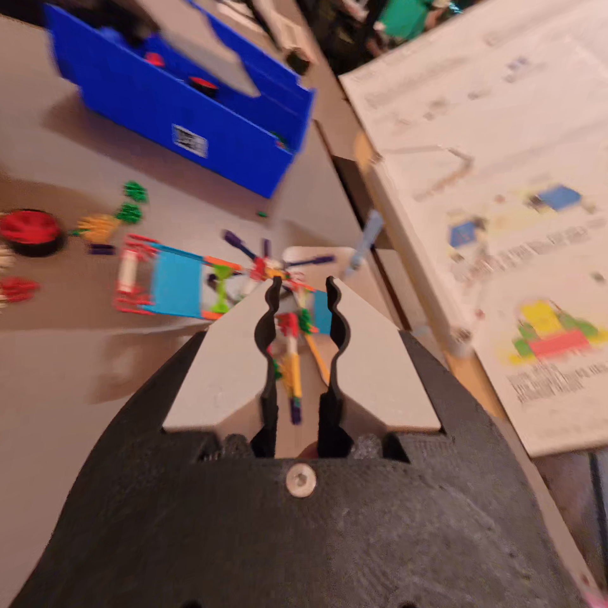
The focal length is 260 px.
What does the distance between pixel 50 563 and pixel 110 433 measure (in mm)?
22

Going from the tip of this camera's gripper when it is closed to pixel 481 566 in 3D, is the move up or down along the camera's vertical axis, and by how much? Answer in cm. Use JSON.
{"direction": "down", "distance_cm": 5.6}

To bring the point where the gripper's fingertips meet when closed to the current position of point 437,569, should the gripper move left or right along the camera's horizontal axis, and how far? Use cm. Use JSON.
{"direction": "right", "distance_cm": 2.0}

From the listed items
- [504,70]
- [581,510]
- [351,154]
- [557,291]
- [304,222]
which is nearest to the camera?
[557,291]

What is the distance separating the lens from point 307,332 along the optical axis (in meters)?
0.280

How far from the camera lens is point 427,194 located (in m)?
0.257

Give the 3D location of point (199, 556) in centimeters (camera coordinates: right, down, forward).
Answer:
(-1.7, 4.0, 4.0)

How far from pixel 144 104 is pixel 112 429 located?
41.5cm

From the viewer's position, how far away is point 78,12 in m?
0.358

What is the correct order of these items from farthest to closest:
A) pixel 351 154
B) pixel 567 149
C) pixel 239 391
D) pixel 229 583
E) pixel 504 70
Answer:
pixel 351 154 > pixel 504 70 > pixel 567 149 > pixel 239 391 > pixel 229 583

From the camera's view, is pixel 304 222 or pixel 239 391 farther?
pixel 304 222

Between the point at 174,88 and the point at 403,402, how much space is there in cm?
40.2

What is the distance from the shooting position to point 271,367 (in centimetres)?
7.9

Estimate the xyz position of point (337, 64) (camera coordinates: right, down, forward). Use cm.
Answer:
(29.0, -207.6, 221.4)

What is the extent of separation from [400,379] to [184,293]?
0.657ft

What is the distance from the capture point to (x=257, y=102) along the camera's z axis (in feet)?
1.541

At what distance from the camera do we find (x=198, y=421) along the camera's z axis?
0.208 ft

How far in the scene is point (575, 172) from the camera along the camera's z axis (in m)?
0.221

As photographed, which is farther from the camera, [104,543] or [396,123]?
[396,123]

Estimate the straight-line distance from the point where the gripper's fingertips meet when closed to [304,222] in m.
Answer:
0.317

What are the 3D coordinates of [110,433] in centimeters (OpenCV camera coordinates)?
(-4.6, 3.1, 6.1)

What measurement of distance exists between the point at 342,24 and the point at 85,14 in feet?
8.439

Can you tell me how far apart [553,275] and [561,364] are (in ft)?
0.236

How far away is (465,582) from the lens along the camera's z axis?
3.8cm

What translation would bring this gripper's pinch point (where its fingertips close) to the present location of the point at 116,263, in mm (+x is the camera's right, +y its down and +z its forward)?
(-204, -29, 124)

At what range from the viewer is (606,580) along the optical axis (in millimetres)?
1593

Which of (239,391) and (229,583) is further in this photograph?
(239,391)
